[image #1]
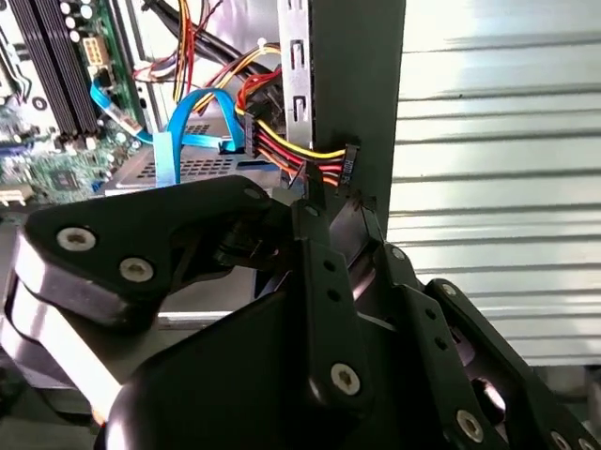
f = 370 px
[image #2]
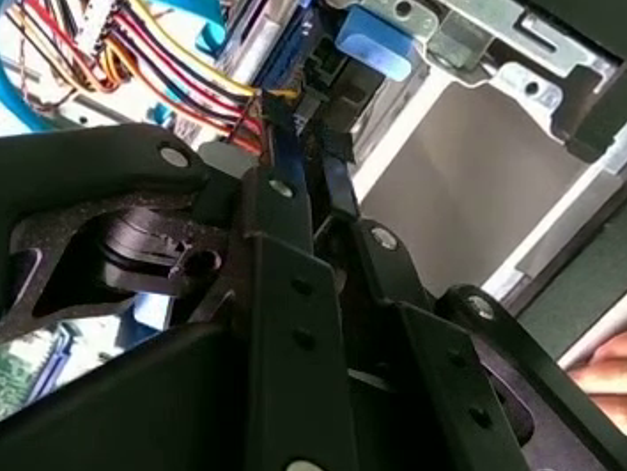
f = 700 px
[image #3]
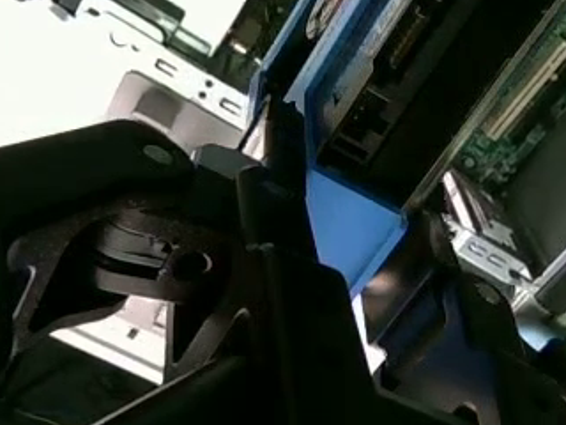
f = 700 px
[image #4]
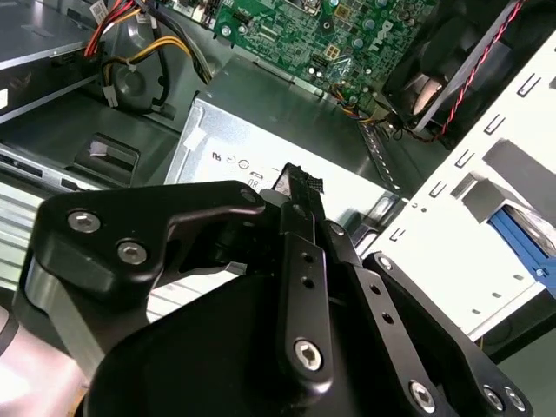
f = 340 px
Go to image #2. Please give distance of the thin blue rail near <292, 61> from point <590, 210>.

79 mm

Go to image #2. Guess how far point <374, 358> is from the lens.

104 mm

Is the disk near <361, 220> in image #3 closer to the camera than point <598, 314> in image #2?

yep

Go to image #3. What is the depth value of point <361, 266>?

137 mm

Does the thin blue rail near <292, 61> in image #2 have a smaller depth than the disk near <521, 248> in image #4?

yep

